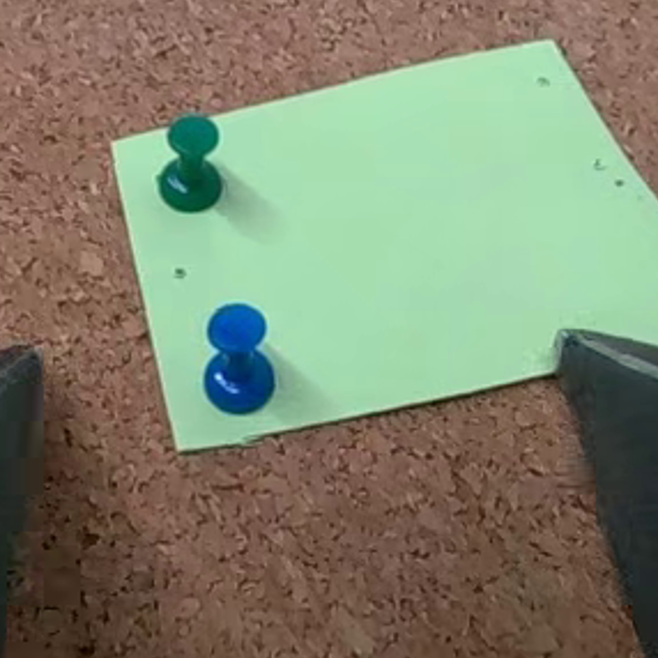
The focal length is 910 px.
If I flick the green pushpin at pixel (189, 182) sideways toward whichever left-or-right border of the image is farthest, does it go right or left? right
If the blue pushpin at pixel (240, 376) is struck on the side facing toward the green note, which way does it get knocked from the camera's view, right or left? left
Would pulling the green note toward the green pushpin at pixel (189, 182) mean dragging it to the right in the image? no
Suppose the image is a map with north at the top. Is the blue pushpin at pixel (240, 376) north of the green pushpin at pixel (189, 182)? no
